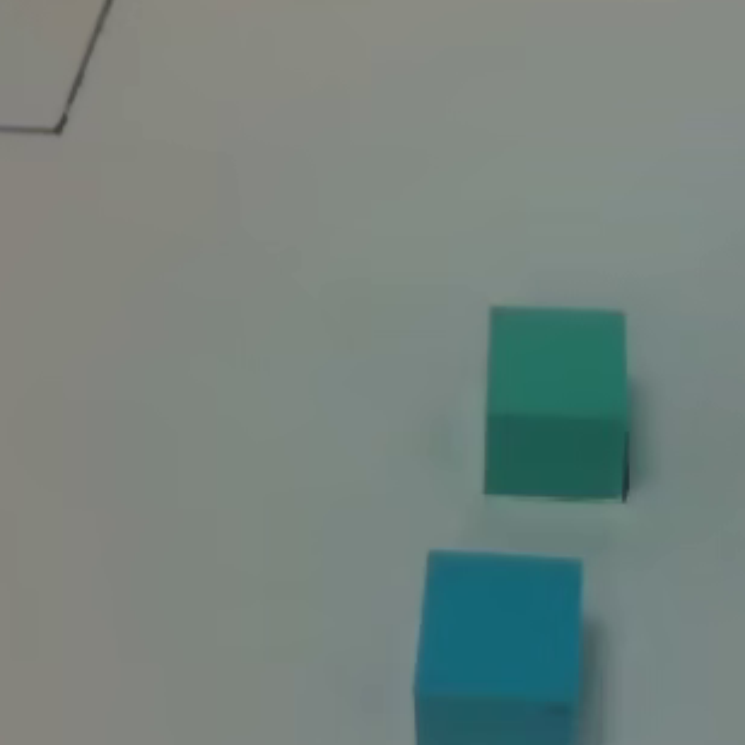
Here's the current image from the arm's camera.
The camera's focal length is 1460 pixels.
**Question:** Taking depth into account, what's the distance between the sky-blue cube at (505, 654) and the teal-green cube at (555, 401)? In mm, please.
**Answer:** I'd say 83 mm.

**Question:** Give me the width of the teal-green cube at (555, 401), please. In mm, please.
**Answer:** That'd be about 40 mm.

**Question:** What's the distance to the teal-green cube at (555, 401) from the camera position? In mm, please.
**Answer:** About 414 mm.

**Question:** I want to know how far the sky-blue cube at (505, 654) is from the camera. In mm, please.
**Answer:** The sky-blue cube at (505, 654) sits about 365 mm away.

